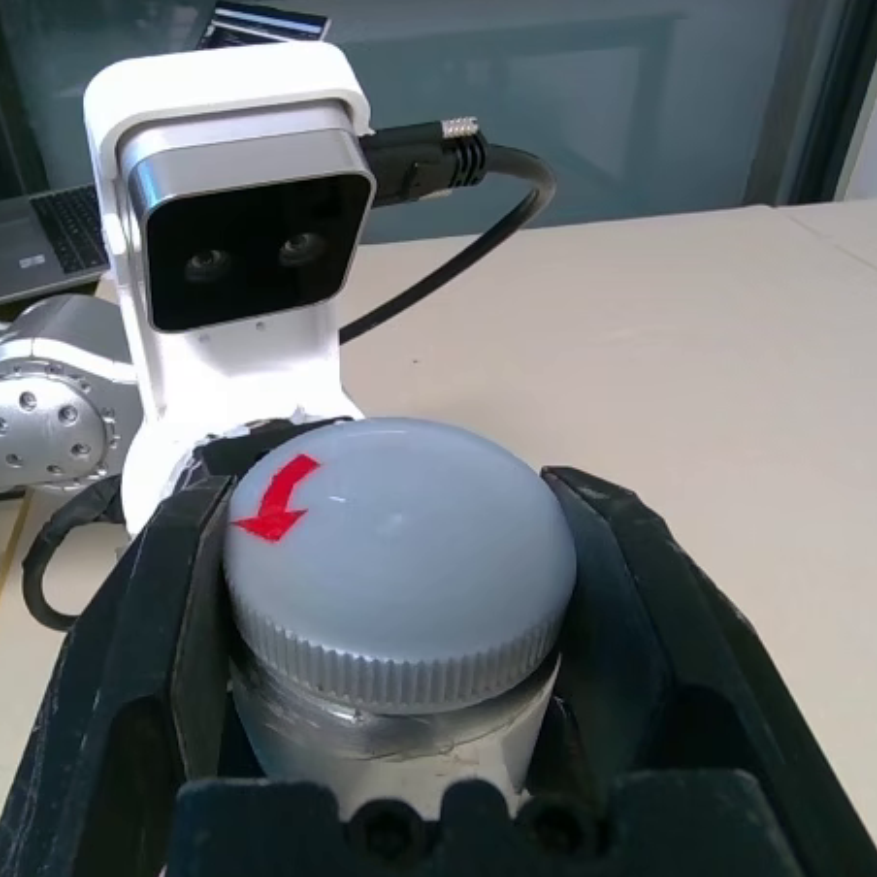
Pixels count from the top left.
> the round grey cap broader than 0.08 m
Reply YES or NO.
NO
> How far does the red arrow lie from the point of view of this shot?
About 0.11 m.
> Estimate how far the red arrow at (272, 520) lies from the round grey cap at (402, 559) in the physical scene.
About 0.02 m, straight-line.
